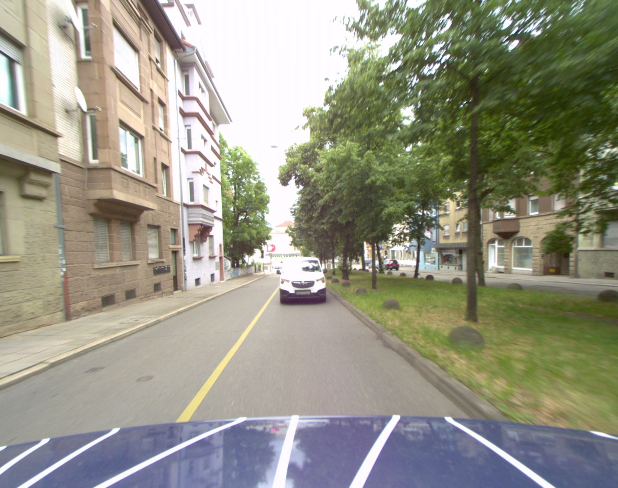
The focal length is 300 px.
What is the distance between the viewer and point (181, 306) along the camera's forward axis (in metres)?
11.8

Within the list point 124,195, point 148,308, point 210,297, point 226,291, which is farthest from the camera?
point 226,291

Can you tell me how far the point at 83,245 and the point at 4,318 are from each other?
316cm

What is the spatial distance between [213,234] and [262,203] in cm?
1376

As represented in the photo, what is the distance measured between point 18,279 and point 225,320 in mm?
5123

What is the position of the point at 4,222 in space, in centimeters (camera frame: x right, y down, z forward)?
(-715, -50, 652)

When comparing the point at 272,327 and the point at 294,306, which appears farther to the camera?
the point at 294,306

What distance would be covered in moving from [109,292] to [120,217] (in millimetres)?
2802

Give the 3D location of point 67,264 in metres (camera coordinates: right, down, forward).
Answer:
(-7.19, 0.60, 8.26)

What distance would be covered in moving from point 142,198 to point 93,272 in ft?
10.9

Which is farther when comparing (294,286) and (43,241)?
(294,286)

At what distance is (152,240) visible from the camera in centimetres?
1385

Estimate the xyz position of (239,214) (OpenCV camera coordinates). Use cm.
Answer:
(-970, -369, 3826)

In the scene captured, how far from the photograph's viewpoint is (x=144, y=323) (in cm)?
843

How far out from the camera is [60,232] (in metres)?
8.08

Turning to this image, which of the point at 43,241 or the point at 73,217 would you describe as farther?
the point at 73,217

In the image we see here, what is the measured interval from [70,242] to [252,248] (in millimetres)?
31405

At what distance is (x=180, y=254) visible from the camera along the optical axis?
54.7ft

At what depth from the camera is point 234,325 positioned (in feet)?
26.6

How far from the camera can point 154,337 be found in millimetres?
7210

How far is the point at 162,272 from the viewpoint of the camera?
14.3m

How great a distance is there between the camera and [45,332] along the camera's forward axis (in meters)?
7.25

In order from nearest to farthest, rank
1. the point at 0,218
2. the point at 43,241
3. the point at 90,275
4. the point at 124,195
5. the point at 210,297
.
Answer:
the point at 0,218
the point at 43,241
the point at 90,275
the point at 124,195
the point at 210,297
